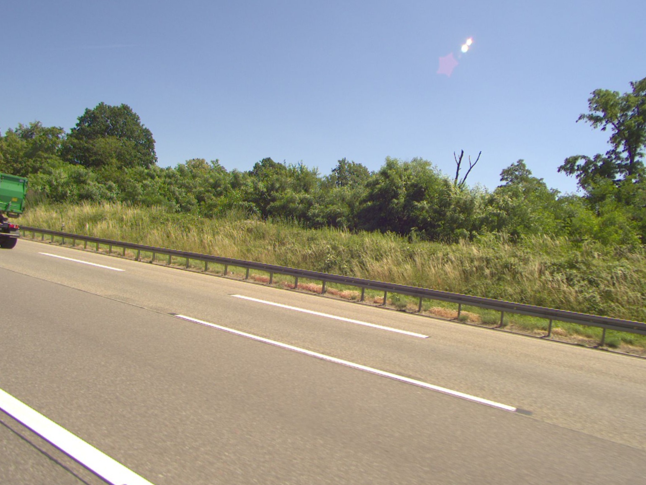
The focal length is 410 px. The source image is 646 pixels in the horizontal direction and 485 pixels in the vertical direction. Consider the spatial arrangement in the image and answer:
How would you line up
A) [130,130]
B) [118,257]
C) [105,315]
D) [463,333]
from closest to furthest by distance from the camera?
[105,315] → [463,333] → [118,257] → [130,130]

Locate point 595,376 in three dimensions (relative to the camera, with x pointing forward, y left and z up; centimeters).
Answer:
(728, -497, -234)

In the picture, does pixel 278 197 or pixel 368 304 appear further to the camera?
pixel 278 197

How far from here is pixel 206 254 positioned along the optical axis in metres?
22.5

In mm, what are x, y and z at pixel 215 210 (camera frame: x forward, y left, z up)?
(36449, 9298, 2652)

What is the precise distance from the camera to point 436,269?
54.0 ft

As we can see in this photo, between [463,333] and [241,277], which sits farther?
[241,277]

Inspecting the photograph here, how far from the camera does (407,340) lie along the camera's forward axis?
28.2 ft

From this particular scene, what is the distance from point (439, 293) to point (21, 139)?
71187 millimetres

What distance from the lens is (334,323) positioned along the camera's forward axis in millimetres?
9519

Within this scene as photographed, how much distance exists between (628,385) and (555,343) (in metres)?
4.27

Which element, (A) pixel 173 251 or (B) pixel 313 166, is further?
(B) pixel 313 166

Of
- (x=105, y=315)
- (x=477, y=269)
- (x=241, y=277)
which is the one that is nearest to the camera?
(x=105, y=315)

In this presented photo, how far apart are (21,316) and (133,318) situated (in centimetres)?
157

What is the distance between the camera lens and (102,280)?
12.3 m

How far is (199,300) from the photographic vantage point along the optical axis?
422 inches

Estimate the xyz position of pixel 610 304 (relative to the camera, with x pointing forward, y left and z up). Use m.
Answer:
(12.84, -9.19, -1.88)

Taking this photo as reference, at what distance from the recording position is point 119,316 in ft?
24.0

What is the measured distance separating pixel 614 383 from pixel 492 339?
340 centimetres

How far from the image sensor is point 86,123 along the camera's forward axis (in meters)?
70.7

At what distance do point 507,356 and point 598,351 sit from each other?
4170 millimetres

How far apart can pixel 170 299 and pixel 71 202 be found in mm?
35265

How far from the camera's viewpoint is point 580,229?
20925 millimetres
